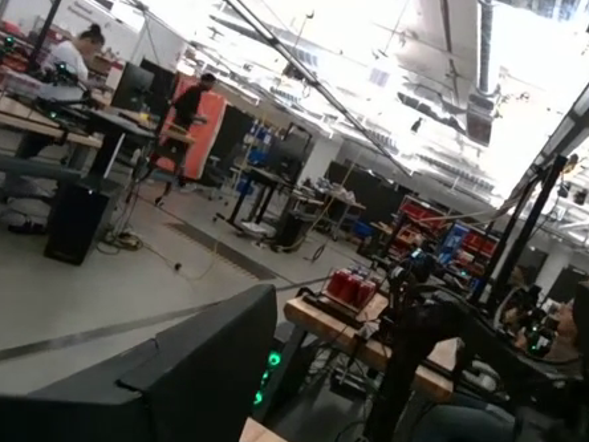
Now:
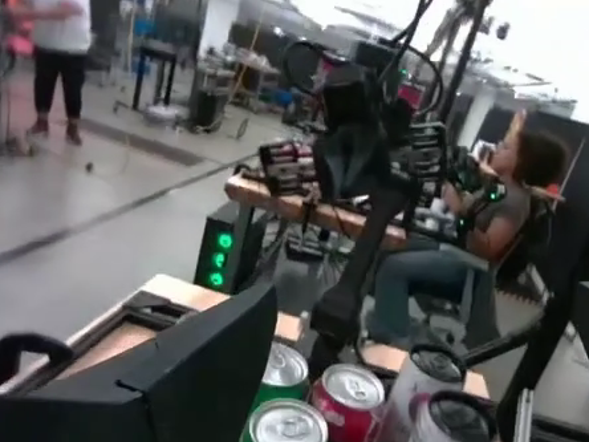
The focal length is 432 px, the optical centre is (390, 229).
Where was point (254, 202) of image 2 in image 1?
[308, 326]
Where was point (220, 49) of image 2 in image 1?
[315, 181]
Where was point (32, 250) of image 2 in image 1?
[104, 334]
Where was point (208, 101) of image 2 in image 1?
[294, 224]
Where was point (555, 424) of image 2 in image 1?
out of view
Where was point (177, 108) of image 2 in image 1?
[265, 226]
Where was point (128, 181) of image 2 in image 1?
[205, 285]
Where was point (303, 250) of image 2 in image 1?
[346, 383]
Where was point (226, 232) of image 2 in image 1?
[276, 351]
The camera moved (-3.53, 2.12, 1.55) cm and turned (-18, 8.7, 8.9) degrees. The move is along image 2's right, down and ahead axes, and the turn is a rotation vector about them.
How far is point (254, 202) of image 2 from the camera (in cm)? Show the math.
Same point in image 1: (308, 326)
Lens distortion: small
Corrected for the turn = (308, 326) rotated by (18, -8.7, -8.9) degrees = (246, 207)
Disparity in x = 246 − 254 = -8 px, too small to triangulate
Estimated depth ≈ 177.5 cm
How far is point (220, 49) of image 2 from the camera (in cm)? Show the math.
Same point in image 1: (315, 181)
Lens distortion: small
Corrected for the turn = (315, 181) rotated by (18, -8.7, -8.9) degrees = (216, 49)
Disparity in x = 216 − 220 = -4 px, too small to triangulate
Estimated depth ≈ 532.1 cm
